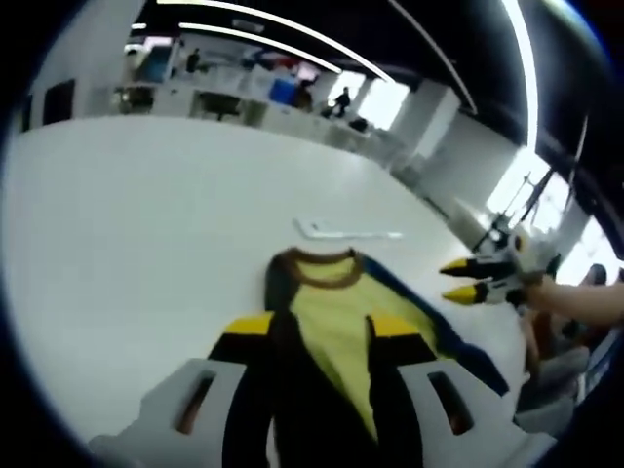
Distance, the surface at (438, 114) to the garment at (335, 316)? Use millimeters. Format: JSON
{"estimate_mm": 4545}

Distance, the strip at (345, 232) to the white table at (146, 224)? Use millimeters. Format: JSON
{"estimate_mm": 345}

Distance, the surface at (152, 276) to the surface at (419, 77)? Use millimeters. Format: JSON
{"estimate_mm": 5644}

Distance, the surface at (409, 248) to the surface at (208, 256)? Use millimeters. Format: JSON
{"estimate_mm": 426}

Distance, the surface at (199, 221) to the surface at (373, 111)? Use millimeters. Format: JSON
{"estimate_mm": 6705}

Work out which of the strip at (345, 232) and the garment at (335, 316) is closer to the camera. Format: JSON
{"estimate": "garment"}

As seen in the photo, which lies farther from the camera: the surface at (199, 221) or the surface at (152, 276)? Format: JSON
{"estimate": "surface at (199, 221)"}

